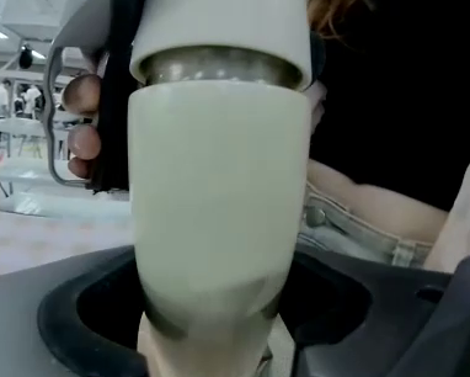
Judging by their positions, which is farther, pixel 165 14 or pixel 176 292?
pixel 176 292

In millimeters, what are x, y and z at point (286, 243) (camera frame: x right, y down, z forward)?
(17, 19, 63)

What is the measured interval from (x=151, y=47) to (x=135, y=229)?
59mm

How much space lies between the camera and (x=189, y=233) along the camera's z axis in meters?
0.050

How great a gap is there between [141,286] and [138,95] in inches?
2.86

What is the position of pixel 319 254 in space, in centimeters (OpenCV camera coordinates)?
(3.3, 2.7, 7.2)

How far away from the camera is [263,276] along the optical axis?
0.203 feet

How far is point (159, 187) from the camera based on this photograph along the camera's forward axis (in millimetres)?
48

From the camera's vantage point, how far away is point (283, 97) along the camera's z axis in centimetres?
4.4

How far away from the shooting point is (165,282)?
0.192ft

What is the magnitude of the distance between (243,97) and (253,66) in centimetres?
1.2

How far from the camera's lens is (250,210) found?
5.1 cm

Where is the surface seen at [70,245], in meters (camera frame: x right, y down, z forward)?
(-0.271, 0.111, 0.246)

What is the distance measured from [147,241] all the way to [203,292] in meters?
0.024

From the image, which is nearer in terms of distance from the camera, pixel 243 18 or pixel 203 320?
pixel 243 18

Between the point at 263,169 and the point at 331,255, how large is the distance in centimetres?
5.0

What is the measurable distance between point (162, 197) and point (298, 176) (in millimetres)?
41

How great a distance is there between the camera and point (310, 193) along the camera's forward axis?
0.152 m

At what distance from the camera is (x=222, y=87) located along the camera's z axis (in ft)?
0.125

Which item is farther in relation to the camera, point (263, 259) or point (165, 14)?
point (263, 259)

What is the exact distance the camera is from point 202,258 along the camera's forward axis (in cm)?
5.3
